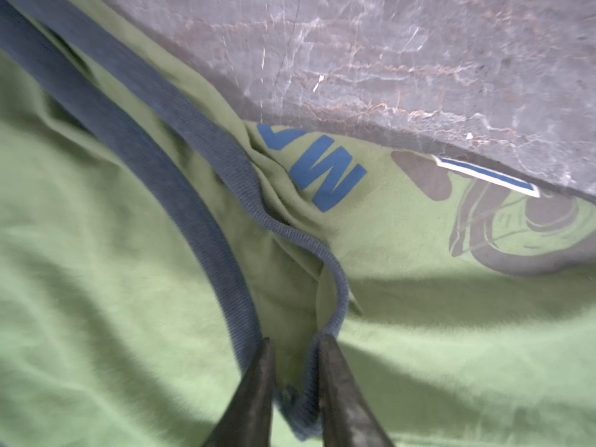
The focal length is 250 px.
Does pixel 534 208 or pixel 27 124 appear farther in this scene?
pixel 534 208

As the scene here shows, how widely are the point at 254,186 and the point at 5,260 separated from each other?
0.378ft

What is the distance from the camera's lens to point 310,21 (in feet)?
0.416

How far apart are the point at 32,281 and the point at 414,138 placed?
19.8 cm

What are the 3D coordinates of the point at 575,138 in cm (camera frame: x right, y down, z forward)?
(16.2, -4.7, 14.5)

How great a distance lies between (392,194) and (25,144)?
0.171 m

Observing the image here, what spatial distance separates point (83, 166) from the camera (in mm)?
112

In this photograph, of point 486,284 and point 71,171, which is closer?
point 71,171

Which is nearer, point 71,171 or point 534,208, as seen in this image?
point 71,171

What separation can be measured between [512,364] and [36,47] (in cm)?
27.4

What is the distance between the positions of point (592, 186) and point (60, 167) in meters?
0.284

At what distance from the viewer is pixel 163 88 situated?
0.112 m

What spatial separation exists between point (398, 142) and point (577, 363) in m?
0.152

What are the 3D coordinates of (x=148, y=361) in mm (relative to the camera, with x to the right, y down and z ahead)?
(-73, 63, 124)

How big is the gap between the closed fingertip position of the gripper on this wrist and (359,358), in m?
0.052

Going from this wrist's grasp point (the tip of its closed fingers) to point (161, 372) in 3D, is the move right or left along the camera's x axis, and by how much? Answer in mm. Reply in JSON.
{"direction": "left", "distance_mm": 66}

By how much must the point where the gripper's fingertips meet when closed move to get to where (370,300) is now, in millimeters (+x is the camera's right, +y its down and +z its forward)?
(38, -11, 32)

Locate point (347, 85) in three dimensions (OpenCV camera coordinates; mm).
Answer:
(26, -70, 132)

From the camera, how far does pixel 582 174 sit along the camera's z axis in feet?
0.483

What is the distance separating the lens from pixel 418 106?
0.446 ft

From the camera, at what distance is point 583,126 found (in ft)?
0.474

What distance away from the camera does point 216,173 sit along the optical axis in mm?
122

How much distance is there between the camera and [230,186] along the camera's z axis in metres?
0.113

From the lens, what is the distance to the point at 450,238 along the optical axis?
0.438 ft

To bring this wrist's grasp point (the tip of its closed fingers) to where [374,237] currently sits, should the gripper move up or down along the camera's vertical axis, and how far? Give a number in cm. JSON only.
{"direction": "up", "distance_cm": 4.1}
